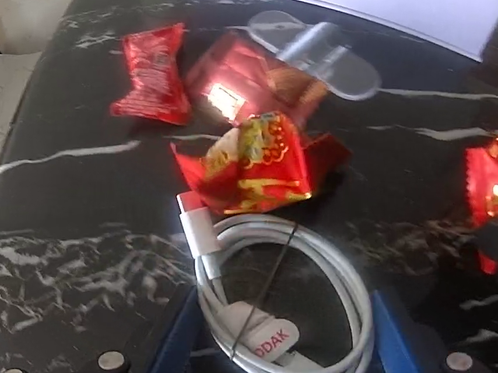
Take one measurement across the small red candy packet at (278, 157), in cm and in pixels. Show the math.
True size ≈ 5.4 cm
Edge pixels: (190, 189), (334, 138)
Apparent size = √((334 − 190)² + (189 − 138)²) = 153 px
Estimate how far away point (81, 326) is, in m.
0.112
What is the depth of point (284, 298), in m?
0.125
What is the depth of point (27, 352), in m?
0.104
